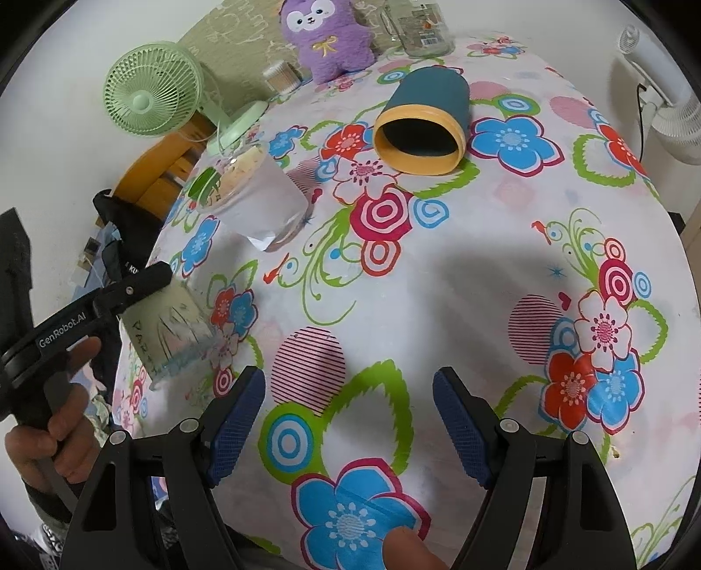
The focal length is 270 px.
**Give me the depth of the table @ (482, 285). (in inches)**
5.4 in

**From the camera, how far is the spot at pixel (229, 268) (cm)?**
25.4 cm

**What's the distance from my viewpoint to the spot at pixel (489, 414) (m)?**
0.077 m

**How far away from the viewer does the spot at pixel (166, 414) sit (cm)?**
22.7 cm

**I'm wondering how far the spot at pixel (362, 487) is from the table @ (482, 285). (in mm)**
131 mm

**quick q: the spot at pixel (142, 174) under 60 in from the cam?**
yes

